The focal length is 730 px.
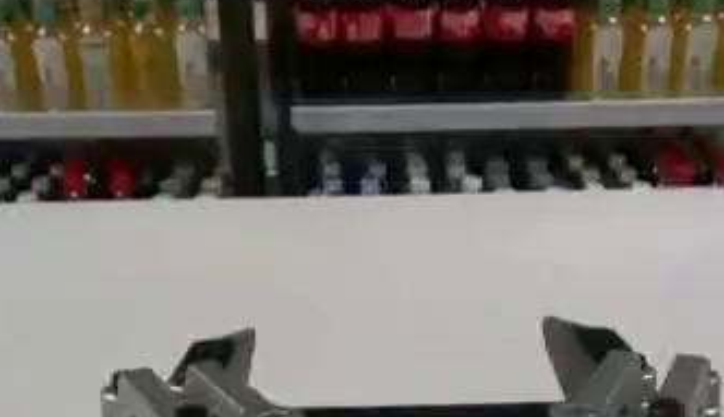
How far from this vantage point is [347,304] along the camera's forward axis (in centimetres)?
47.2

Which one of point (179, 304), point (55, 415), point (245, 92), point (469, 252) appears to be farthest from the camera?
point (245, 92)

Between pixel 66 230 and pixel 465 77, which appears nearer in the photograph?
pixel 66 230

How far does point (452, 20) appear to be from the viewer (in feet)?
3.511

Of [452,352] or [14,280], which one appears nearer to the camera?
[452,352]

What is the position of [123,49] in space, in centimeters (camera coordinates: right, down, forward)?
(-36.4, -24.3, 111.0)

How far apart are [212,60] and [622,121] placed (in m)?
0.614

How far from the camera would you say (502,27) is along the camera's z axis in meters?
1.068

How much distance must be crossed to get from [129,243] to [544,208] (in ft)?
1.097

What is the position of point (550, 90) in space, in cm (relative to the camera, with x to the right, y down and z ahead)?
(29.6, -18.5, 111.9)

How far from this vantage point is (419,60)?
3.618ft

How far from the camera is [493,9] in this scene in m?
1.062

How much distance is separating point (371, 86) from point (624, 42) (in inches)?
15.38

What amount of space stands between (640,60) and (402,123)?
0.373 metres

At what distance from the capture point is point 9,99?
1.129 meters

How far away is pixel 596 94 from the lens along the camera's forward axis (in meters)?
1.101

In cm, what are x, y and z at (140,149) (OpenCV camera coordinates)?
(-39.2, -10.5, 129.6)

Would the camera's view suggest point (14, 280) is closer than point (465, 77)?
Yes

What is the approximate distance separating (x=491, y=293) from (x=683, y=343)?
121 mm

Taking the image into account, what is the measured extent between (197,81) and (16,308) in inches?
26.97

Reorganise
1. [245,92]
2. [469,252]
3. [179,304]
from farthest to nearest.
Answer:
[245,92] > [469,252] > [179,304]

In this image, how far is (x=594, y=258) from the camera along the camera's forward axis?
52.1 centimetres

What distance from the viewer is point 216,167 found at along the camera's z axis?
1314mm
